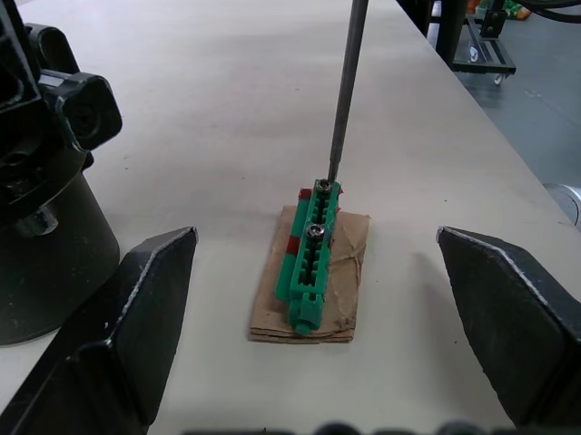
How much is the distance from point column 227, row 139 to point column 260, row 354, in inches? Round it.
4in.
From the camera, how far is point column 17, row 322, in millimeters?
89mm.
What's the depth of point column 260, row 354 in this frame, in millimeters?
87mm.
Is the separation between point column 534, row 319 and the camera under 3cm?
No.
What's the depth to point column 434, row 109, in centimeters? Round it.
18cm.
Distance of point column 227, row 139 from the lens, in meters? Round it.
0.16m.
